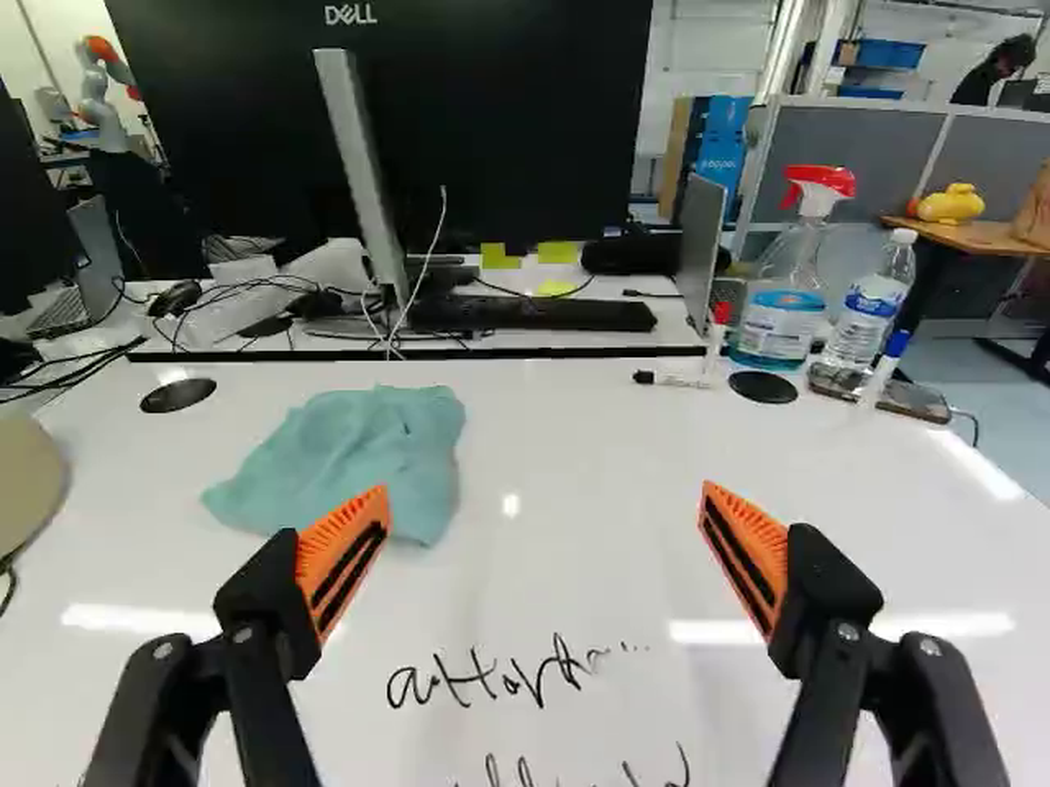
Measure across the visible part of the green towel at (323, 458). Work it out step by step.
Real span ≈ 23.4 cm
Edges: (249, 453), (456, 468)
Span in pixels = √((456 − 249)² + (468 − 453)²) = 208 px
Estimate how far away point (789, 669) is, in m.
0.12
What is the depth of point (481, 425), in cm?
49.0
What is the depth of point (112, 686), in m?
0.25
